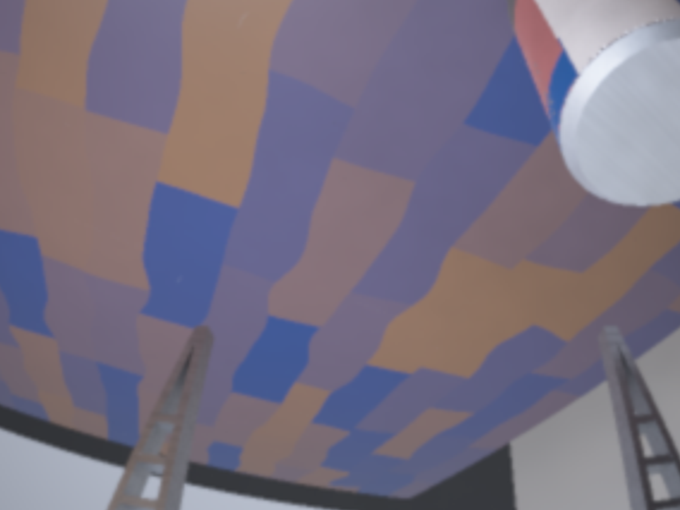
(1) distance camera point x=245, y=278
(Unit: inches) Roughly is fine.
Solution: That's 15 inches.
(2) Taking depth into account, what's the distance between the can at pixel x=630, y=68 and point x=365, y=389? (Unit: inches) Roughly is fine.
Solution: Around 17 inches.
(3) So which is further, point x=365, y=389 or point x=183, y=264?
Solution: The more distant is point x=365, y=389.
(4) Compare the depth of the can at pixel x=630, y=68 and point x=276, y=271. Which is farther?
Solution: I'd go with point x=276, y=271.
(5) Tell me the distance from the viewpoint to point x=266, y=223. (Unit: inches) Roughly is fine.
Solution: Around 14 inches.
